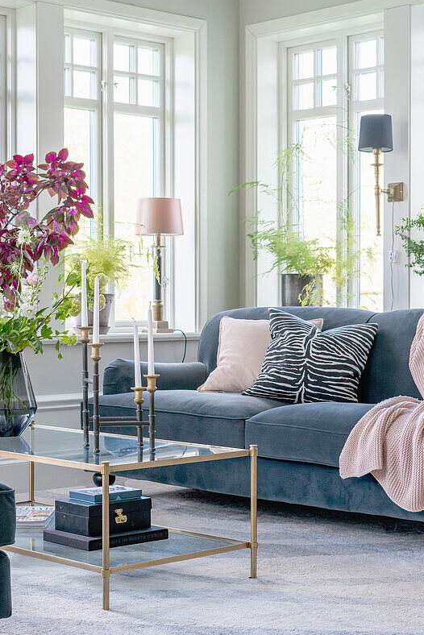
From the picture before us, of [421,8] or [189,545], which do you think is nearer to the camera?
[189,545]

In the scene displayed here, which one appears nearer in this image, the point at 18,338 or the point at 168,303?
the point at 18,338

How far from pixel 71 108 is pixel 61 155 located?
61 centimetres

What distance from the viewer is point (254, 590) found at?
3.41m

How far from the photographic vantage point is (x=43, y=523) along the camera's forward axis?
386 centimetres

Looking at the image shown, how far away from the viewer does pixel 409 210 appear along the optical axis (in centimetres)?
572

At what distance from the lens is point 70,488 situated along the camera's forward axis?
527 centimetres

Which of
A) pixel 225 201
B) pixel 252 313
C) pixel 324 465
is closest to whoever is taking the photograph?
pixel 324 465

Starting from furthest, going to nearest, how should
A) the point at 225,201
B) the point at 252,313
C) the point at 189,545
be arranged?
the point at 225,201 → the point at 252,313 → the point at 189,545

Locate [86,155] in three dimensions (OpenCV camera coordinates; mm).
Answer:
(-724, -938, 6068)

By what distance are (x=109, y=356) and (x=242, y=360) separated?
1028 mm

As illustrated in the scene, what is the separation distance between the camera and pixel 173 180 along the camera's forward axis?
6.49 m

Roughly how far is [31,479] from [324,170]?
2893mm

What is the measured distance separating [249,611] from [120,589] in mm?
492

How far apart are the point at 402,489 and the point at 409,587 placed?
478mm

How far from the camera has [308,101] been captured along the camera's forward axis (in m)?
6.48

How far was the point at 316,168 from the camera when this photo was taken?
21.0 feet

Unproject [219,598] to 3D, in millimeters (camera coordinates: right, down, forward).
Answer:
(24, 876, 3319)

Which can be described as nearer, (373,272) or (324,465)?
(324,465)

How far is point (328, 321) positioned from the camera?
5.15 metres

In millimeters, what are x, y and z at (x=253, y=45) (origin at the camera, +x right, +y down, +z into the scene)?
(256, -1677, 6477)

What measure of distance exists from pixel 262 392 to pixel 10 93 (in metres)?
2.22

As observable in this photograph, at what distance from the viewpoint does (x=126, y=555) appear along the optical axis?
133 inches
